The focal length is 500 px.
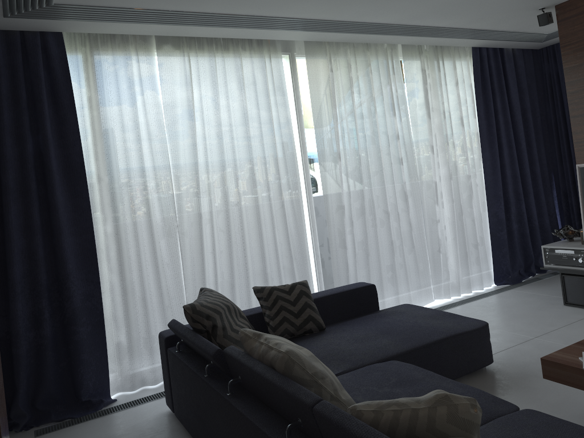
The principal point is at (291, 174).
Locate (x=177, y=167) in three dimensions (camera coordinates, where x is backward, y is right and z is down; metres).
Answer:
(-3.84, -0.88, -0.05)

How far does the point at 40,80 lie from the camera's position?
3.36 meters

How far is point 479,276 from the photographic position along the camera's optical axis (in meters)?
5.20

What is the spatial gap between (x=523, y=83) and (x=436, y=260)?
238 centimetres

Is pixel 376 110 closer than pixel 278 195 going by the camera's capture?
No

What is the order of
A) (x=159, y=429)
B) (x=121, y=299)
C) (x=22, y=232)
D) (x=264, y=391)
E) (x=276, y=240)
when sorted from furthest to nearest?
(x=276, y=240), (x=121, y=299), (x=22, y=232), (x=159, y=429), (x=264, y=391)

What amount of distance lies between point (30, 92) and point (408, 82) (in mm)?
3332

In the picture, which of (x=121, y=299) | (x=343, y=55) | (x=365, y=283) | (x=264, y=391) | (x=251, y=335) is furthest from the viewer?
(x=343, y=55)

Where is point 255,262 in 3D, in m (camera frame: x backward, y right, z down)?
(-4.12, -0.30, 0.72)

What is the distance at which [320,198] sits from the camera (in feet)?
15.2

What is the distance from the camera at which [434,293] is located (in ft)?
16.1

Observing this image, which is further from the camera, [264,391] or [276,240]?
[276,240]

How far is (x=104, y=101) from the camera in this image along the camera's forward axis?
11.8 ft

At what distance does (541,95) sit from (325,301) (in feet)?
13.1

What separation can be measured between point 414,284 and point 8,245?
3.43 metres

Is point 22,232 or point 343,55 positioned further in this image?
point 343,55

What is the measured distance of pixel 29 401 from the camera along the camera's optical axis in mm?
3242

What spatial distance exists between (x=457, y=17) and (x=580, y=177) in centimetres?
168

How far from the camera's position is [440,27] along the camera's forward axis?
4.46 metres

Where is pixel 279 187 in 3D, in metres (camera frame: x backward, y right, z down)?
(-4.21, -0.10, 0.11)

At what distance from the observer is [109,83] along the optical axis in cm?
370

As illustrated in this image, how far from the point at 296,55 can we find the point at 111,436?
3.28 meters

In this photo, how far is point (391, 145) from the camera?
4833 millimetres
